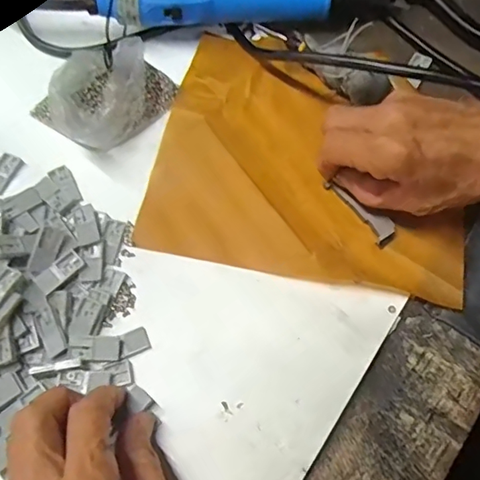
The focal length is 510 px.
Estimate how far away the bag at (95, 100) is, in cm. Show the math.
Edges: (37, 120), (141, 38)
Actual span: about 8.9 cm
Span in the image = sqrt((141 - 37)^2 + (120 - 38)^2) = 132 px
Distance from the camera = focal length * actual span / span in the image = 510 * 8.9 / 132 = 34.4 cm
